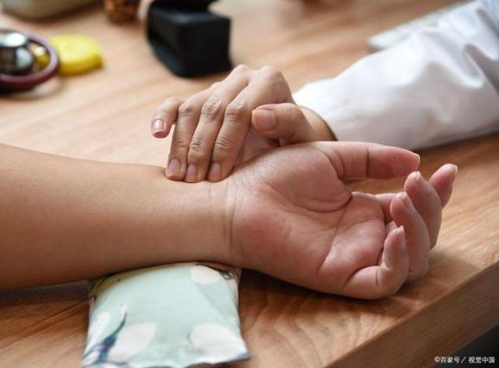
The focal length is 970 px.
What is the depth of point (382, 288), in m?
0.61
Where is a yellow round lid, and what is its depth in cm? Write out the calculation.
Position in the image: (76, 53)
Opposite edges: (50, 42), (101, 62)
Size in pixels = √((101 - 50)² + (62 - 42)²) = 55 px
Physical size ≈ 5.3 cm
Distance = focal length × physical size / size in pixels = 970 × 5.3 / 55 = 93.5 cm
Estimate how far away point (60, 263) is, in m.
0.62
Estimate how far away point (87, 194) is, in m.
0.63
